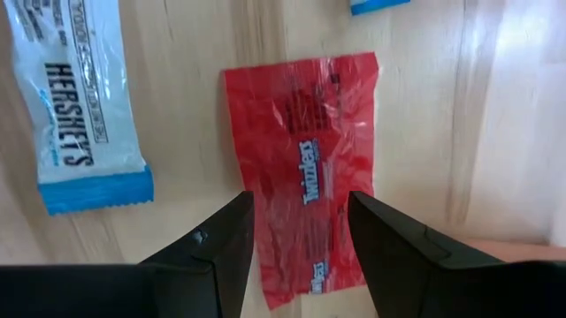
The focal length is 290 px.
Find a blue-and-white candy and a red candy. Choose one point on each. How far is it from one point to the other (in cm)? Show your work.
Blue-and-white candy: pixel (76, 97), depth: about 8.3 cm
Red candy: pixel (305, 168), depth: about 11.7 cm
Offset across the image: about 7.3 cm
Depth offset = 11.7 - 8.3 = 3.4 cm
Total distance = sqrt(offset across the image^2 + depth offset^2) = sqrt(7.3^2 + 3.4^2) = 8.1 cm
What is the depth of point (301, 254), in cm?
12.8
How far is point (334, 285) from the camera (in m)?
0.14
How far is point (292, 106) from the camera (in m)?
0.11
